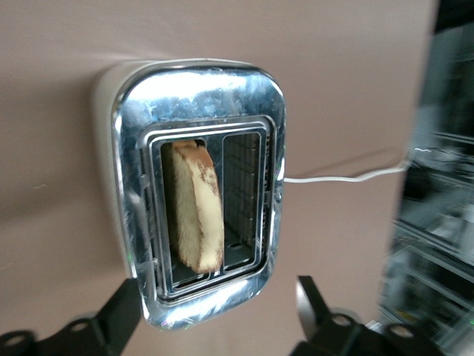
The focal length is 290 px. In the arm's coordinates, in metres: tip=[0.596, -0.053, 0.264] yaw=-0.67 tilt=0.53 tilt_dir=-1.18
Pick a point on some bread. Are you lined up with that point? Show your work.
Bread: pixel (194, 208)
Spot straight below the gripper: (180, 225)
Offset right in the picture: about 0.007 m
Offset up in the picture: about 0.021 m
Picture right, in the arm's axes = (cos(yaw), sin(yaw)) = (cos(-0.67), sin(-0.67)) = (0.784, -0.621)
Picture up, in the arm's axes = (-sin(yaw), cos(yaw)) = (0.621, 0.784)
Move = offset right * picture right + offset up * picture up = 0.007 * (0.784, -0.621) + 0.021 * (0.621, 0.784) = (0.019, 0.012) m
New position = tip + move = (0.596, -0.053) + (0.019, 0.012) = (0.615, -0.041) m
Distance to move = sqrt(0.019^2 + 0.012^2) = 0.022 m
Lined up (within 0.02 m)? 0.022 >= 0.02, so no
